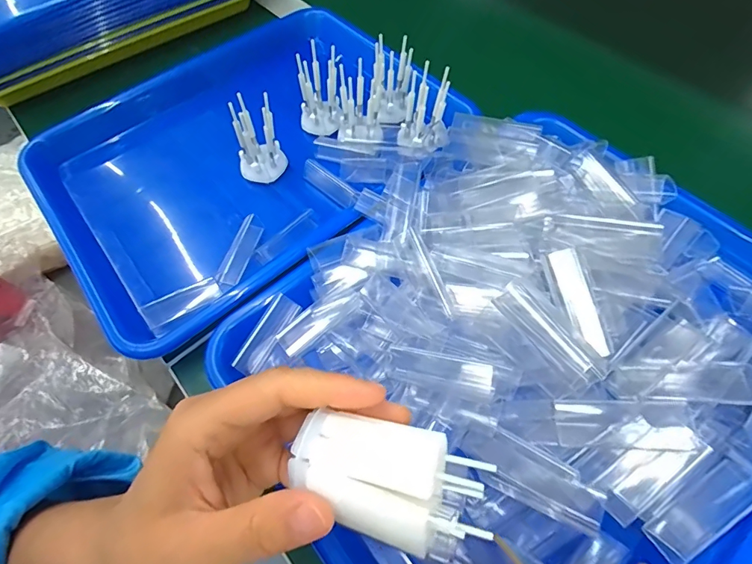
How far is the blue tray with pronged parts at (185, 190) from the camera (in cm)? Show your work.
Edges: (39, 208), (371, 41)
Actual size ≈ 31.5 cm
Size in pixels = sqrt((371 - 39)^2 + (208 - 41)^2) = 372 px
Focal length ≈ 430 px
Depth = focal length * actual size / size in pixels = 430 * 31.5 / 372 = 36.4 cm
